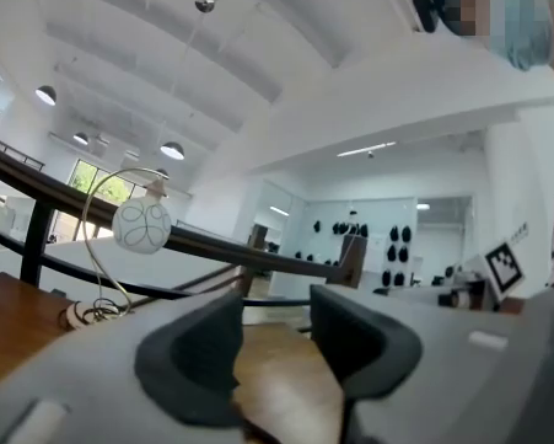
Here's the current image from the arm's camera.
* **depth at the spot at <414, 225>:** 281 centimetres
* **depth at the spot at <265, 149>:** 301 centimetres
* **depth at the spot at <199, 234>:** 67 centimetres
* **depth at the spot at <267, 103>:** 347 centimetres
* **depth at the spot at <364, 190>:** 351 centimetres
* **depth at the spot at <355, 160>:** 362 centimetres
